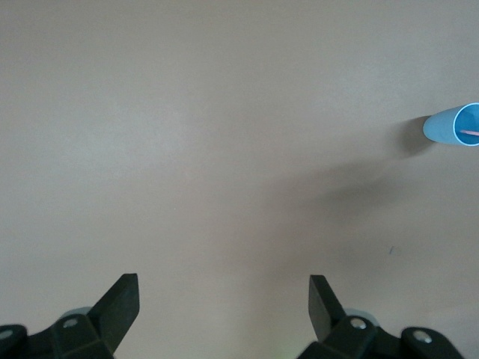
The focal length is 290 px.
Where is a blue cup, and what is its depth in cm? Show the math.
Position in the image: (447, 126)
Edge pixels: (450, 109), (450, 143)
Size in the image = 143 − 109 = 34 px
True size ≈ 6.4 cm
Depth = focal length × true size ÷ size in the image = 290 × 6.4 ÷ 34 = 54.6 cm
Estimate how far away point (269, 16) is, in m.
0.579
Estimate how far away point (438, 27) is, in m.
0.595
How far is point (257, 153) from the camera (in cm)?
61.8
